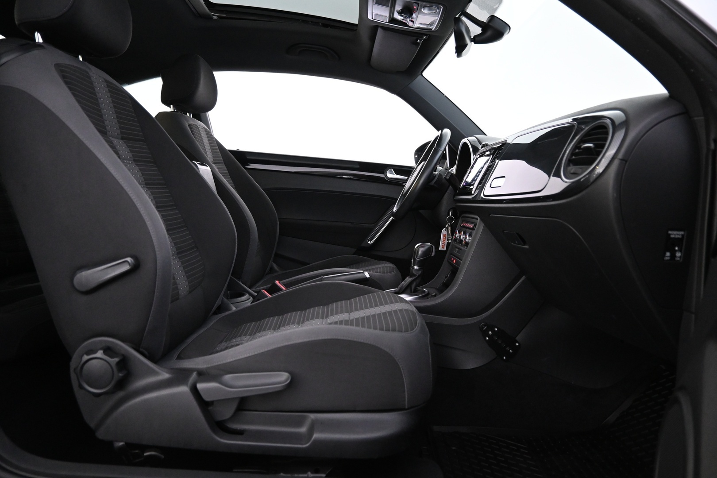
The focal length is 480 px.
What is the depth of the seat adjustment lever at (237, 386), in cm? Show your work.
Endpoints: (197, 389), (290, 380)
Actual size ≈ 15.0 cm
Size in the image = √((290 - 197)² + (389 - 380)²) = 93 px
Depth = focal length × actual size / size in the image = 480 × 15.0 / 93 = 77.4 cm
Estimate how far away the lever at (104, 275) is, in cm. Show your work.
Endpoints: (74, 286), (131, 257)
Actual size ≈ 10.5 cm
Size in the image = √((131 - 74)² + (286 - 257)²) = 64 px
Depth = focal length × actual size / size in the image = 480 × 10.5 / 64 = 78.8 cm
